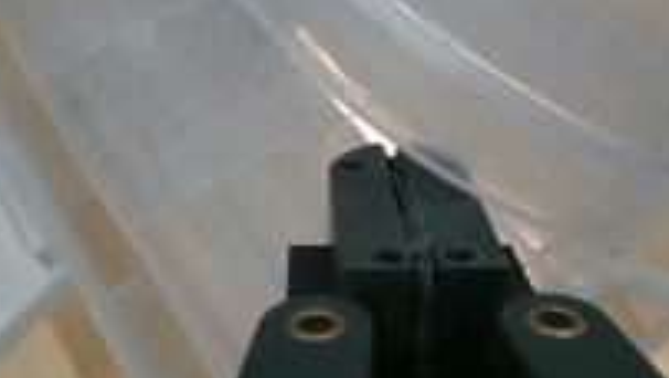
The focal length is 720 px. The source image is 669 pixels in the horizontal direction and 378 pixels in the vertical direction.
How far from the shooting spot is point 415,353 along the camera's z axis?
0.086 metres

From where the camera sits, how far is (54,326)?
0.313 meters

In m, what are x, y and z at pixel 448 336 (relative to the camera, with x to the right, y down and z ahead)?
(0.013, 0.017, 0.084)

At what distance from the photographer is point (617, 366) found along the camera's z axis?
68mm

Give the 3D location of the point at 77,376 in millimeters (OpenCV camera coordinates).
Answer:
(-106, 77, 299)

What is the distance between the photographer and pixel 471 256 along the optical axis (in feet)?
0.288

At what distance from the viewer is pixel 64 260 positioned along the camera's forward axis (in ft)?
0.714

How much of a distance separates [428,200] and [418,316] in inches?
0.98

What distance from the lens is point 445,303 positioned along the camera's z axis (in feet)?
0.275

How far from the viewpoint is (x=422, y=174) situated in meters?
0.125

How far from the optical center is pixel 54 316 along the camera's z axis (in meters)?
0.316

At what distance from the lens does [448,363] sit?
0.084m

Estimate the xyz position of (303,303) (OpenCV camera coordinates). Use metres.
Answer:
(-0.003, 0.012, 0.078)
